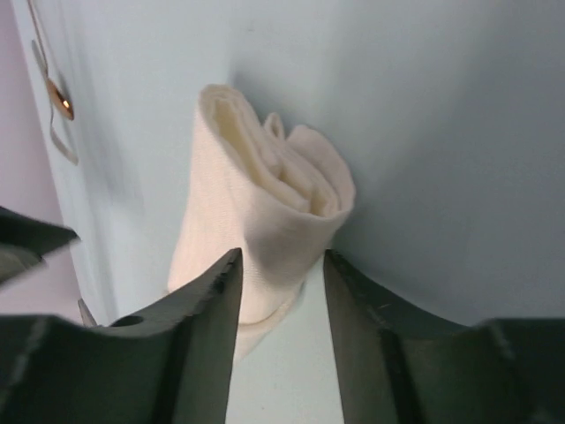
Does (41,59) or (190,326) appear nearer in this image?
(190,326)

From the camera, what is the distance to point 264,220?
13.3 centimetres

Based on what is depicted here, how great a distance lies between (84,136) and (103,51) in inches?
6.02

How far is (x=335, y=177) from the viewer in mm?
135

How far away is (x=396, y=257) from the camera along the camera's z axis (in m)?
0.132

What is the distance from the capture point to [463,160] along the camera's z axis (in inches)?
4.21

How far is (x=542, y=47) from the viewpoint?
87mm

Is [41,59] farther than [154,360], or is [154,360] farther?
[41,59]

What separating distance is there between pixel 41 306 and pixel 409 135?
893 millimetres

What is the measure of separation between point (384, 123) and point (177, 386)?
0.104m

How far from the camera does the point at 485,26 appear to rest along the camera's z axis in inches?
3.72

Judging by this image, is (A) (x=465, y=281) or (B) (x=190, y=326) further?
(A) (x=465, y=281)

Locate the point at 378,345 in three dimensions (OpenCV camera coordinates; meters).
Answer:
(0.016, 0.024, 0.060)

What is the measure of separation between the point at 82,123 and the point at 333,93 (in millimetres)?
385

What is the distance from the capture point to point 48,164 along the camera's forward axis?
2.196ft

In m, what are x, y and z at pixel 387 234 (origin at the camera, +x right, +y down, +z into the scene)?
(0.039, 0.010, 0.133)

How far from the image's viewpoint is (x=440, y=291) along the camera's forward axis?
12.3cm

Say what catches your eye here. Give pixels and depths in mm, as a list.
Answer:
- copper-bowled spoon (62, 105): 424 mm
